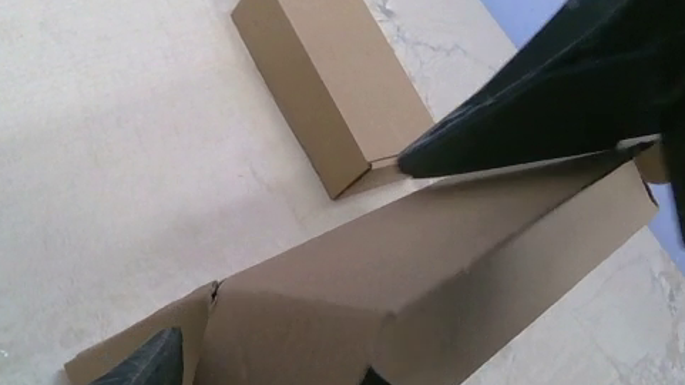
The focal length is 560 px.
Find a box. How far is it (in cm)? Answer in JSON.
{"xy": [346, 97], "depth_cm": 40.5}
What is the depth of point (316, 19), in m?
0.424
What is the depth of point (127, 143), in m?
0.363
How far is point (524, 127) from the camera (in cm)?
15.6
